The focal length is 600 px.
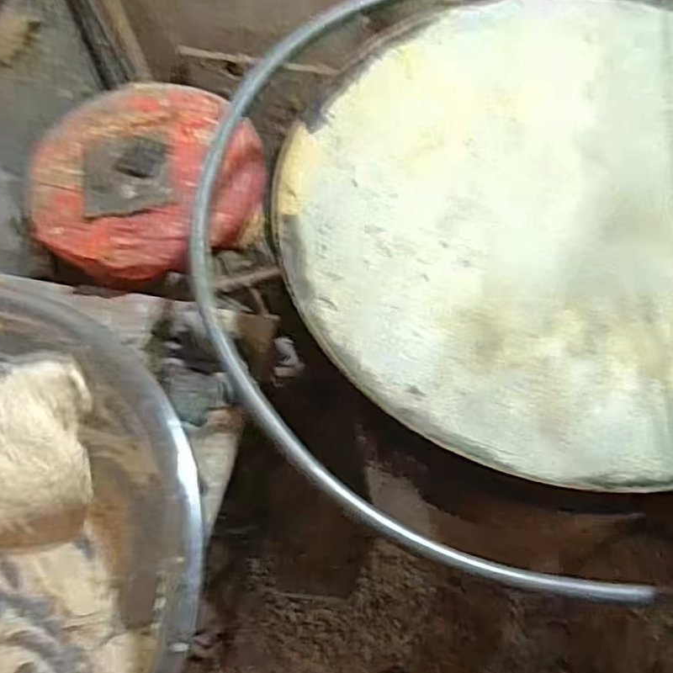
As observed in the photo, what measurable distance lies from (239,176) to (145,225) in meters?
0.144

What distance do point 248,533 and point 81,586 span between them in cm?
60.8

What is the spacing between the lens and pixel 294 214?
0.643 metres

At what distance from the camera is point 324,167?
671mm

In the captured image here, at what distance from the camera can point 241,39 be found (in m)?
1.209

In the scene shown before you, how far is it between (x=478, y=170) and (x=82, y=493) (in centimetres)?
48.3

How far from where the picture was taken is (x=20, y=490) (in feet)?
1.367

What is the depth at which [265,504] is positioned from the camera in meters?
1.300

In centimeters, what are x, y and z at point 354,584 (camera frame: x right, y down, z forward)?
(4.6, 53.7, 124.6)

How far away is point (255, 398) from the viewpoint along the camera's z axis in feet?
1.868

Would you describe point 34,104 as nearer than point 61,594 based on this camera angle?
No

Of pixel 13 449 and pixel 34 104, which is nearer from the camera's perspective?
pixel 13 449

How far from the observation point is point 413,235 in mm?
614

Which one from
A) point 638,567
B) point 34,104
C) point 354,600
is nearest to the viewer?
point 638,567

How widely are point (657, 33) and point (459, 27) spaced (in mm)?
240

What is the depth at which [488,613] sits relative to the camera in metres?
1.174

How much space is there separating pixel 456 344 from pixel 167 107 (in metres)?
0.630

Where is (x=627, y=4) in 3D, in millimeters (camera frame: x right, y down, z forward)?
(368, -410, 739)

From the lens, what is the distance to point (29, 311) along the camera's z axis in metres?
0.684

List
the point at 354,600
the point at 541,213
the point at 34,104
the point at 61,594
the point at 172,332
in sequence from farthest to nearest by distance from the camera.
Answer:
the point at 354,600 > the point at 34,104 > the point at 172,332 > the point at 61,594 > the point at 541,213

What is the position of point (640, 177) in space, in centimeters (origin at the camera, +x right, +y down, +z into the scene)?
(31.2, -16.0, 58.4)

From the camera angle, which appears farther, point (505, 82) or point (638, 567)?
point (638, 567)

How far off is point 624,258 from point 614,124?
0.582 feet
